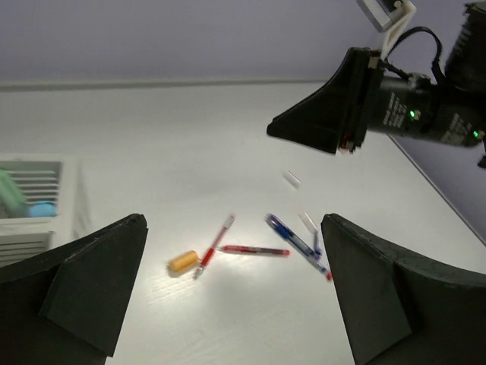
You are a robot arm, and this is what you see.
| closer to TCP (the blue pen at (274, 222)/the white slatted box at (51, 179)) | the white slatted box |
